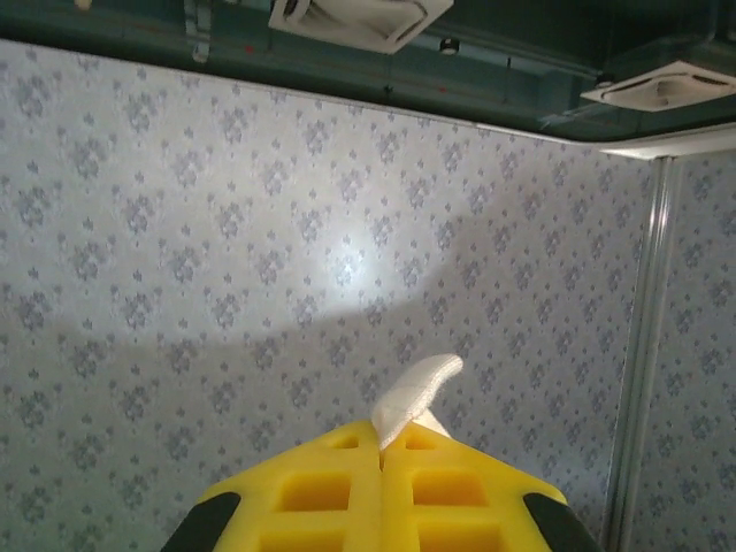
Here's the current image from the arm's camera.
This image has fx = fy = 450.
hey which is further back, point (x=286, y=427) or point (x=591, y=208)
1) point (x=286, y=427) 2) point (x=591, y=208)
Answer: 2)
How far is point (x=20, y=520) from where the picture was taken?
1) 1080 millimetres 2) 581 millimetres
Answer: 2)
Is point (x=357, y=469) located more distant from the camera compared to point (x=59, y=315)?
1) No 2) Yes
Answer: 1)
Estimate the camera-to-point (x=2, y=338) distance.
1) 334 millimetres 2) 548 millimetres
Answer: 2)
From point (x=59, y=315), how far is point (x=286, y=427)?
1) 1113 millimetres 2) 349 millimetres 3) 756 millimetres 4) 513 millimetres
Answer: 2)
